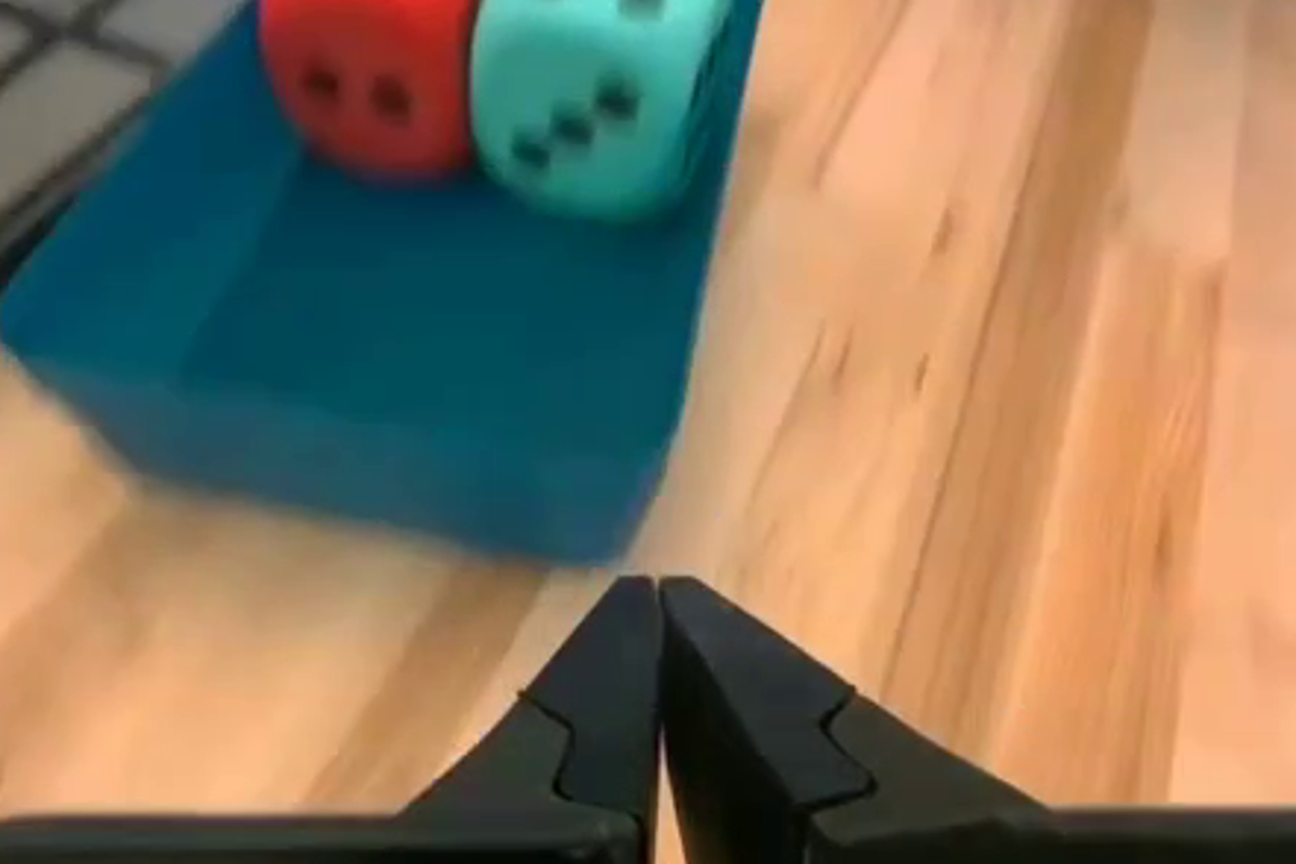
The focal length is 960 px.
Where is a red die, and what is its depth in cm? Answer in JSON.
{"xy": [383, 36], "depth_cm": 33.1}
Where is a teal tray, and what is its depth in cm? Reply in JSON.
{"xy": [371, 351], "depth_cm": 33.3}
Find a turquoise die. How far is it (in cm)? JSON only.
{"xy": [600, 63], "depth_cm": 31.8}
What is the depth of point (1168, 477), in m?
0.307
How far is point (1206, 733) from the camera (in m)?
0.259
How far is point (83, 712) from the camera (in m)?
0.259
